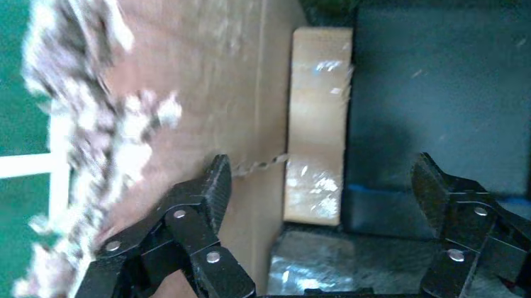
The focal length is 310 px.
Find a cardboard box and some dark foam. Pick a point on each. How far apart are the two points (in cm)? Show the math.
Cardboard box: pixel (317, 125), depth ≈ 29.6 cm
Dark foam: pixel (440, 97), depth ≈ 30.3 cm
Difference in the image plane ≈ 12.5 cm
Depth difference = 30.3 - 29.6 = 0.7 cm
Straight-line distance = sqrt(difference in the image plane^2 + depth difference^2) = sqrt(12.5^2 + 0.7^2) = 12.5 cm
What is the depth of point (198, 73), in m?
0.158
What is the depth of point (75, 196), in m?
0.103
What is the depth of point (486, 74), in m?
0.295
